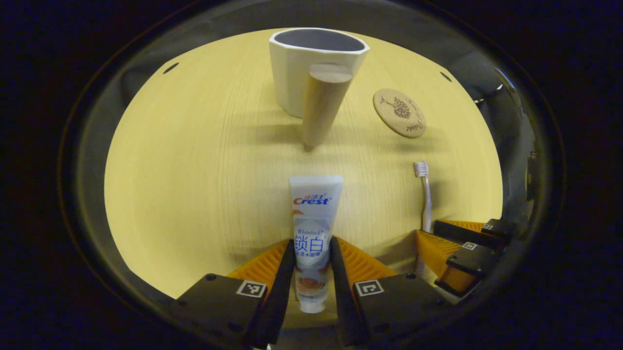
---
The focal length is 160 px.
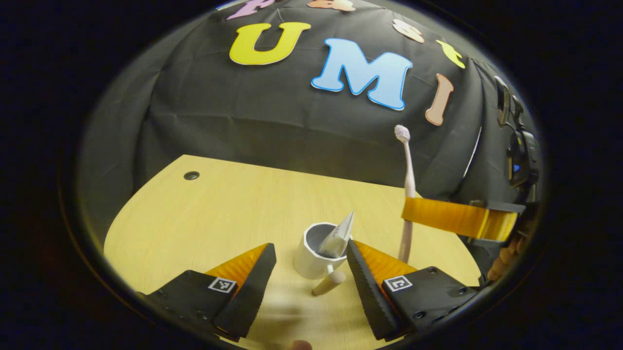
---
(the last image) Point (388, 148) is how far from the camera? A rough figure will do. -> Estimated at 705 millimeters.
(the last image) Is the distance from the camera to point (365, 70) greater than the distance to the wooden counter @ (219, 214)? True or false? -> True
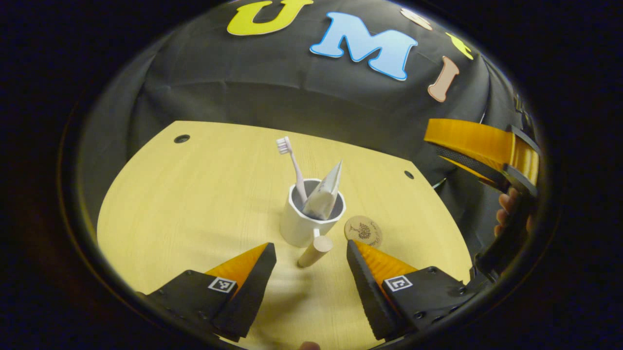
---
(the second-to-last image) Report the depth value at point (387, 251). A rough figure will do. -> Its depth is about 345 millimeters.
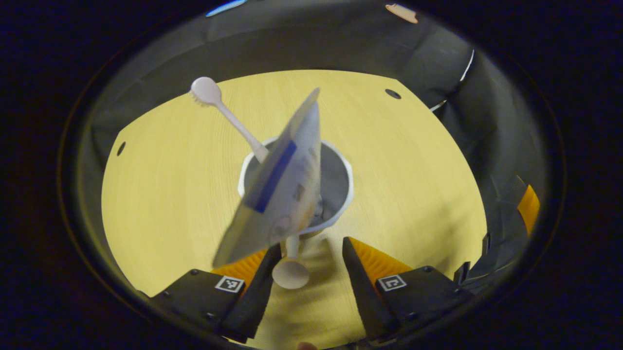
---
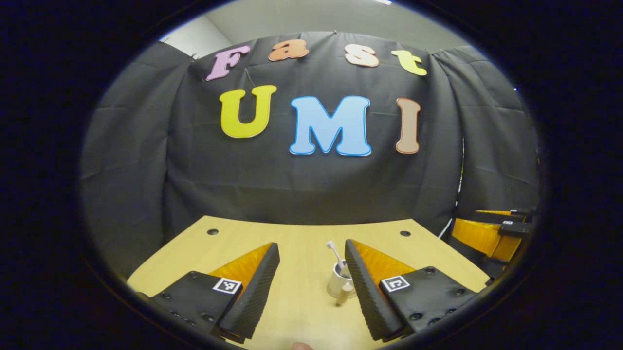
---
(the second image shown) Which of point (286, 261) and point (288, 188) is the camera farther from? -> Point (288, 188), it's more distant.
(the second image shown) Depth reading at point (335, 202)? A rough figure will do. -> About 507 millimeters from the camera.
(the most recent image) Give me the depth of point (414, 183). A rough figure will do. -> I'd estimate 710 millimeters.
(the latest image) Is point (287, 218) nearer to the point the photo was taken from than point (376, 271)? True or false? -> False
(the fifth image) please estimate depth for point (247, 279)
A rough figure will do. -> I'd say 70 millimeters.
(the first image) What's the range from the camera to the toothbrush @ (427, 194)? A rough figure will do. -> Around 157 millimeters.
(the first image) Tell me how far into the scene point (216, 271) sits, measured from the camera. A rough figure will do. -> I'd say 121 millimeters.
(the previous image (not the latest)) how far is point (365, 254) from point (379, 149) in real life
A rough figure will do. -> My estimate is 242 millimeters.
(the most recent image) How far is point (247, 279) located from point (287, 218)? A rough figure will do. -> Roughly 744 millimeters.
